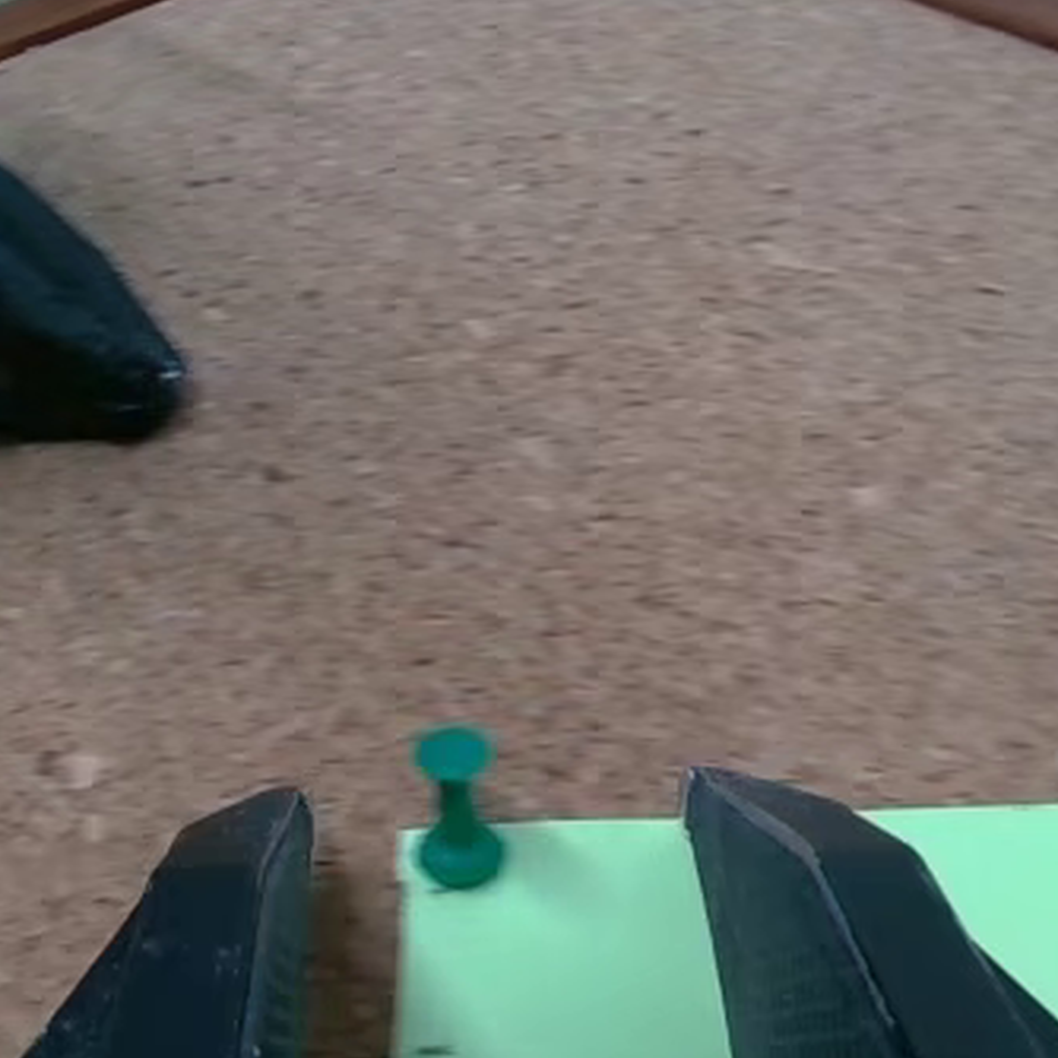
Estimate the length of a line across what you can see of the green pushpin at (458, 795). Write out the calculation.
Real size ≈ 1.4 cm
Edges: (456, 726), (462, 888)
Apparent size = sqrt((462 - 456)^2 + (888 - 726)^2) = 162 px
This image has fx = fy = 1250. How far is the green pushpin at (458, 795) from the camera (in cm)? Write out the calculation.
Depth = focal length * real size / apparent size = 1250 * 1.4 / 162 = 10.8 cm
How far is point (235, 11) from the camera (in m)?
0.229
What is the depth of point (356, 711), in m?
0.120
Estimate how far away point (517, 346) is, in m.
0.154
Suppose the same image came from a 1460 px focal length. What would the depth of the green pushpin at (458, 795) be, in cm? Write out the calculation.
Depth = focal length * real size / apparent size = 1460 * 1.4 / 162 = 12.6 cm
